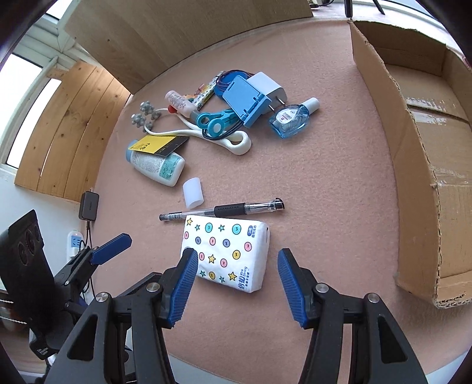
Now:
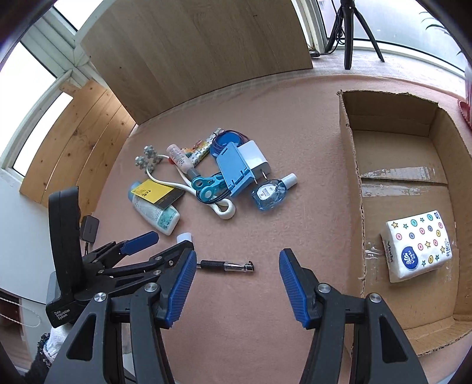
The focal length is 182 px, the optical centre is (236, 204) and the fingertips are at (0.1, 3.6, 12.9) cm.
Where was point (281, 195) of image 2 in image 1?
[304, 120]
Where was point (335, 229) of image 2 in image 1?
[373, 154]
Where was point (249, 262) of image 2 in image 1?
[277, 198]
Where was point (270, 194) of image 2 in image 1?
[291, 117]
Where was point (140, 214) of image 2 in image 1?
[139, 171]
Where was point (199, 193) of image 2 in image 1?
[206, 128]
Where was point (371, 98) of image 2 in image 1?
[382, 30]
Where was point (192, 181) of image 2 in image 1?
[197, 120]
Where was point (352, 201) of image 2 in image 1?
[384, 125]
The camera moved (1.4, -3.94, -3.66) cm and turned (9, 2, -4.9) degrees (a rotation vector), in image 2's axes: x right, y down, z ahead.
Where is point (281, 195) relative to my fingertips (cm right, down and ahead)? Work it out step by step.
Match in image 1: (304, 120)
Lens distortion: too large to triangulate
Depth by eye: about 19.6 cm
Right of the camera = (x - centre x) * depth / focal length = (281 - 236) * 19.6 / 182 = 4.8 cm
Down from the camera = (y - centre y) * depth / focal length = (195 - 204) * 19.6 / 182 = -1.0 cm
From the fingertips = (right, down, depth) - fingertips = (4.8, -1.0, 19.6) - (0.1, 3.6, 12.9) = (4.7, -4.6, 6.7) cm
Between the fingers? no
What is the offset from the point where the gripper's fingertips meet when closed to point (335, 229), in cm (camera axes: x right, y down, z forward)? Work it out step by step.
Match in image 1: (373, 154)
Lens distortion: too large to triangulate
Depth by eye: about 16.6 cm
Right of the camera: about 10.2 cm
Down from the camera: about 2.6 cm
From the fingertips = (right, down, depth) - fingertips = (10.2, 2.6, 16.6) - (0.1, 3.6, 12.9) = (10.1, -1.0, 3.7) cm
Between the fingers? no
